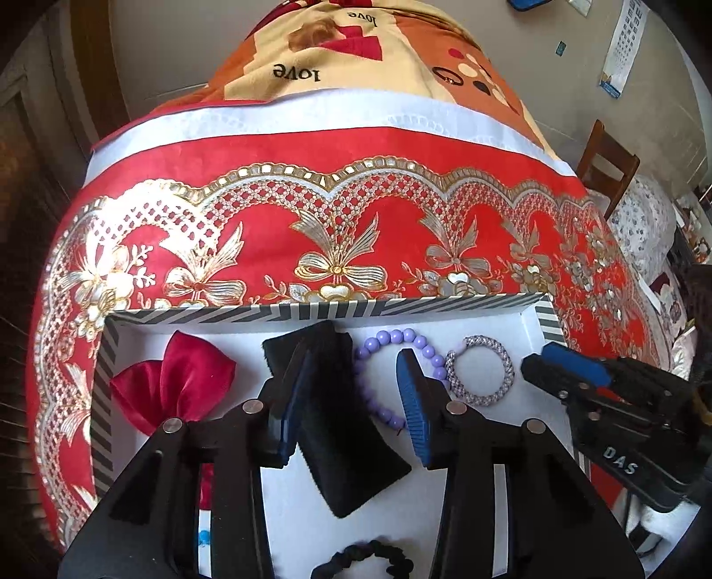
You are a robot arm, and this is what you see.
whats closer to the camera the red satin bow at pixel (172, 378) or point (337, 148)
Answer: The red satin bow at pixel (172, 378).
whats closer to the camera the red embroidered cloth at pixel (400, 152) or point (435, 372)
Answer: Point (435, 372).
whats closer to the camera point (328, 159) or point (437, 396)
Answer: Point (437, 396).
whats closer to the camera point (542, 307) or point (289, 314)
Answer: Point (289, 314).
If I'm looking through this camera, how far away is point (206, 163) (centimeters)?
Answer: 19.4cm from the camera.
